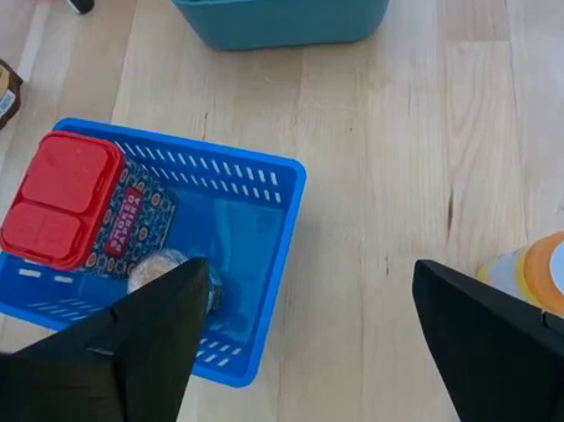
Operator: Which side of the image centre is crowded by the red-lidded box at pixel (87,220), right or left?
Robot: left
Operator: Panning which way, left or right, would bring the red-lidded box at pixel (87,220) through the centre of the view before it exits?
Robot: left
